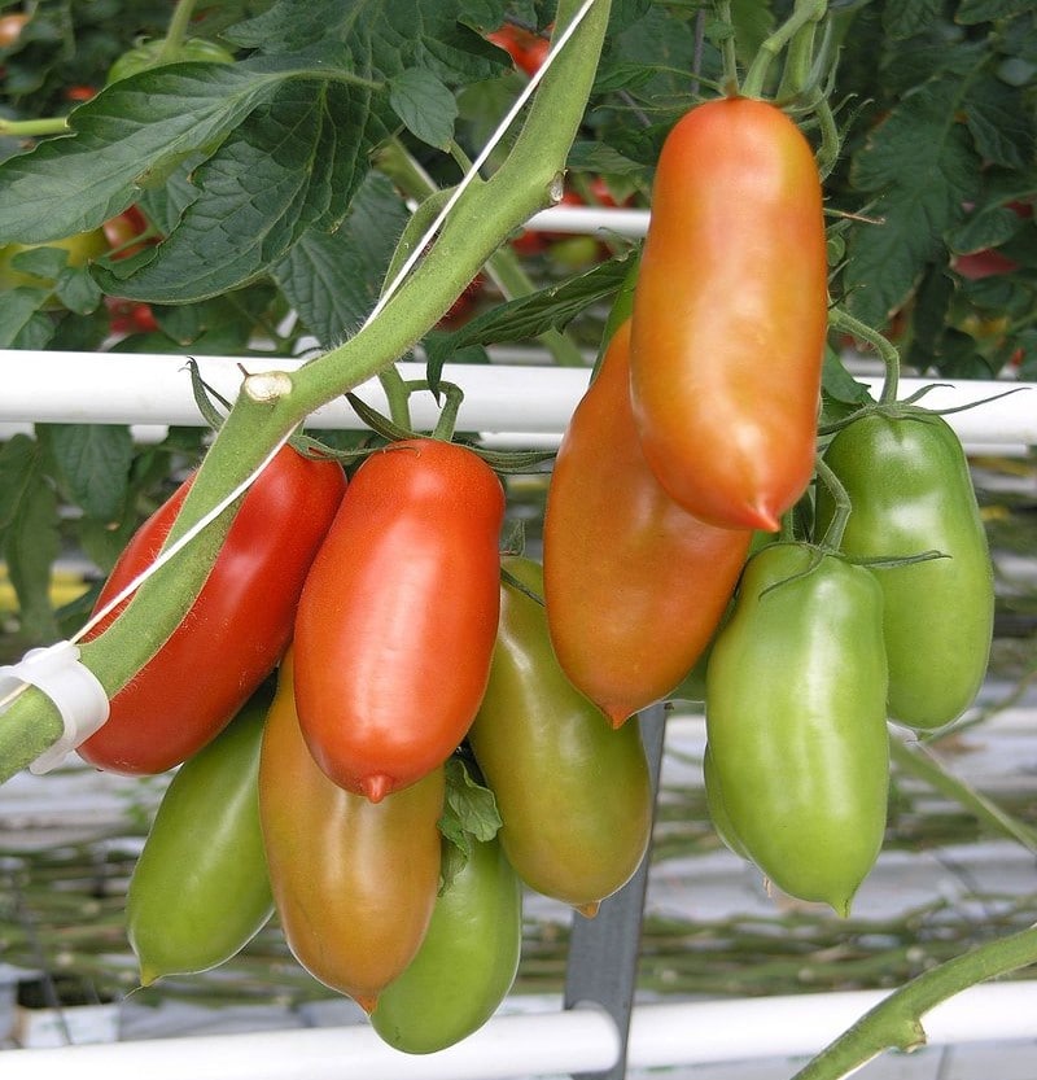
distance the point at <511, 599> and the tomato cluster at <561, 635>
The distance is about 6.4 cm.
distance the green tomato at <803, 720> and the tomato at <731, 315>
The distance is about 12.9 cm.
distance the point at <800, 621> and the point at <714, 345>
The distance is about 11.4 cm.
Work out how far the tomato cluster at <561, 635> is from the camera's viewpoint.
56.4 cm.
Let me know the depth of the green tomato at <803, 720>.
56.8 cm or so.
